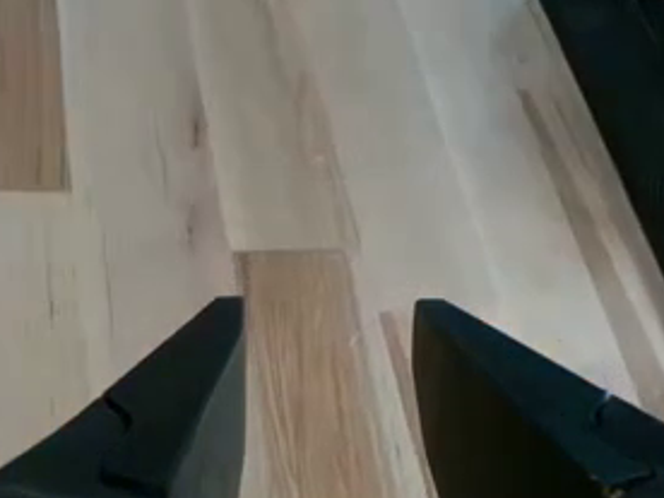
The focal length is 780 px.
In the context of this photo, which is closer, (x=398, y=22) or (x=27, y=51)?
(x=27, y=51)

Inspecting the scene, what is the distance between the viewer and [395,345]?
0.756 feet

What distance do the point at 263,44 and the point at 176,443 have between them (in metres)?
0.218

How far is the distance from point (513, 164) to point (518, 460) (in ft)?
0.739

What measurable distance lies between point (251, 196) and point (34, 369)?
0.082 meters

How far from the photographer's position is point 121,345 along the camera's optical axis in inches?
7.61

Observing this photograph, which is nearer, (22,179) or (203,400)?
(203,400)

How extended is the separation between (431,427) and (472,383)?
1.6 cm

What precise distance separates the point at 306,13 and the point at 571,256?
0.127 meters

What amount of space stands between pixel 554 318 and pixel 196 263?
0.121m

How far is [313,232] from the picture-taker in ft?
0.776

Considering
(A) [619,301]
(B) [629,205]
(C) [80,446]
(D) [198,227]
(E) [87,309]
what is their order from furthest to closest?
(B) [629,205] → (A) [619,301] → (D) [198,227] → (E) [87,309] → (C) [80,446]

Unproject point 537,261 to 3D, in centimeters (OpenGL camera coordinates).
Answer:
(6.8, -0.4, -27.2)

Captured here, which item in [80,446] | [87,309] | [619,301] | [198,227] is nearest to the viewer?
[80,446]

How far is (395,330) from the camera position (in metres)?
0.233

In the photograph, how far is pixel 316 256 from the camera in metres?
0.233

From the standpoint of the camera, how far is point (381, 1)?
302 mm

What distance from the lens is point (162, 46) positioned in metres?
0.245

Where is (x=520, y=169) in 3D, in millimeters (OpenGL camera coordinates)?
(68, 29, -291)

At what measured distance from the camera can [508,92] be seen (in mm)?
309

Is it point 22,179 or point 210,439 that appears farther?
point 22,179

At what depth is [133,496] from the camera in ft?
0.188

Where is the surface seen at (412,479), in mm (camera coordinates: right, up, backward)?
(20, -61, -213)
